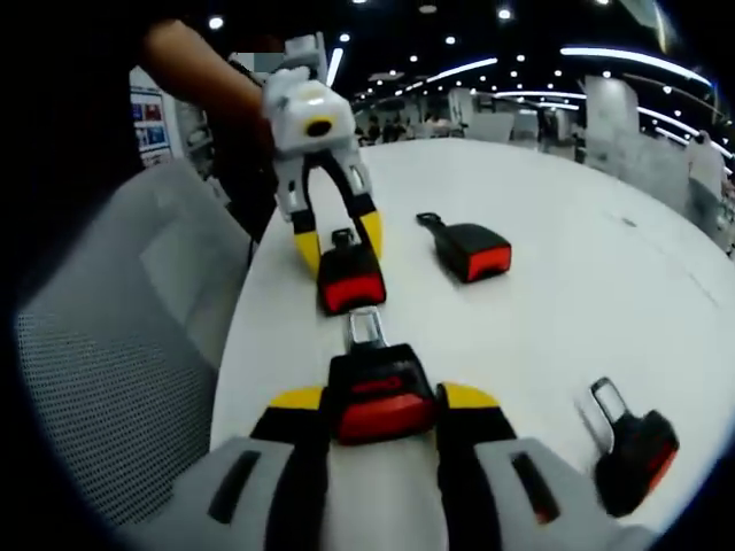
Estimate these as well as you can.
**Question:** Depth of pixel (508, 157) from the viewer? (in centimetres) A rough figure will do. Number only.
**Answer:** 68

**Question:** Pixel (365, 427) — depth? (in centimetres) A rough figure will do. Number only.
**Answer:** 9

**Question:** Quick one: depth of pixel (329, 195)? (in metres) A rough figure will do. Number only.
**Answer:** 0.50

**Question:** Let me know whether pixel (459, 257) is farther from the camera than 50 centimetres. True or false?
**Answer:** False

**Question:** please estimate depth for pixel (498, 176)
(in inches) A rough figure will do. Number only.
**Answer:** 19

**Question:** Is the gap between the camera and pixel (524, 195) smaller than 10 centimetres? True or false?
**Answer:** False

